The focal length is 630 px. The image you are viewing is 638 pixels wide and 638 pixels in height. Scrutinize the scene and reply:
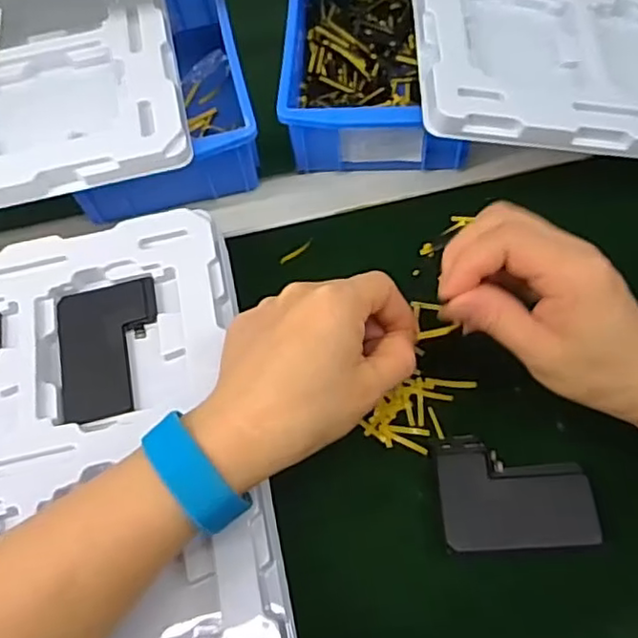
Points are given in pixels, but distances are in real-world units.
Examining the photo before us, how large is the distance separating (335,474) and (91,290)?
181 millimetres

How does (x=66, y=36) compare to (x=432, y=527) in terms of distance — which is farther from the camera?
(x=66, y=36)

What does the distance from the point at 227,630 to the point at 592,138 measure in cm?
33.6

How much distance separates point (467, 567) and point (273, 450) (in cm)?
14.6

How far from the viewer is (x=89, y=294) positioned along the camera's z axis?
1.235 feet

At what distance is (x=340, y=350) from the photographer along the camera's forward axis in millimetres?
277

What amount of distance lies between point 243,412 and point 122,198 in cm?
21.7

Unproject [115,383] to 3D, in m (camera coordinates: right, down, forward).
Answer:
(-0.113, 0.036, 0.349)

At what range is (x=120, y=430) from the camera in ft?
1.095

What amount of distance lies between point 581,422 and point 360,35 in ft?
1.088

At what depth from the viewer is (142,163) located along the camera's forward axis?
373mm

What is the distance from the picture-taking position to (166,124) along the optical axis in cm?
38.0

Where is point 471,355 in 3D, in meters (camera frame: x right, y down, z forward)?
(0.092, 0.022, 0.380)

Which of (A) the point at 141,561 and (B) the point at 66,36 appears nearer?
(A) the point at 141,561

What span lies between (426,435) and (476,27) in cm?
26.3

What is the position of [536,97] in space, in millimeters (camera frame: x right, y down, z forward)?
(131, -133, 378)

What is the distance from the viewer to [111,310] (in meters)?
0.371

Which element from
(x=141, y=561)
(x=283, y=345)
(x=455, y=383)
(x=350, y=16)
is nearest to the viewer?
(x=141, y=561)

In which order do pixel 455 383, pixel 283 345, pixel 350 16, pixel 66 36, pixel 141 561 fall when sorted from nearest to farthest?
pixel 141 561 → pixel 283 345 → pixel 455 383 → pixel 66 36 → pixel 350 16

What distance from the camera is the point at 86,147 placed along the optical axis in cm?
38.1

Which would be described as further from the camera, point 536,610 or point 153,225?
point 153,225

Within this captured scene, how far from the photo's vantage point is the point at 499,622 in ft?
1.063

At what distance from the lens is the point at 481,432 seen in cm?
36.0
